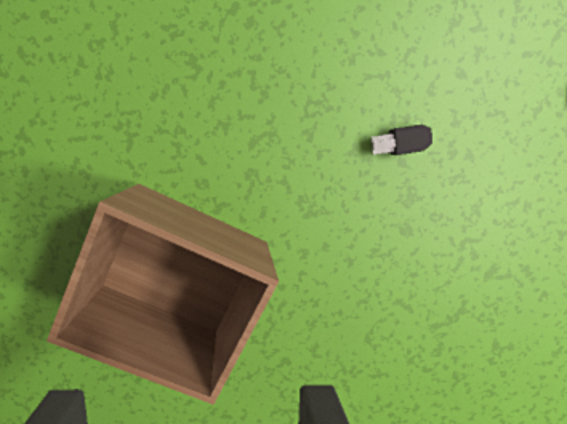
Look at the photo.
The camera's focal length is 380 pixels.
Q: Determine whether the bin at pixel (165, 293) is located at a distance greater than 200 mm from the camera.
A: Yes.
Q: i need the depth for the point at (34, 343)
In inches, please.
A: Depth: 11.0 in.
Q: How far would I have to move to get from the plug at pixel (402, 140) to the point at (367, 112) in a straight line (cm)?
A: Around 3.1 cm, point to point.
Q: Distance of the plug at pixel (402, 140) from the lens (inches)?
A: Maybe 10.7 in.
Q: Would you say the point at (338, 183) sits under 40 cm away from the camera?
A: Yes.
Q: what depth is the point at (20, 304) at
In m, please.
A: Its depth is about 0.271 m.
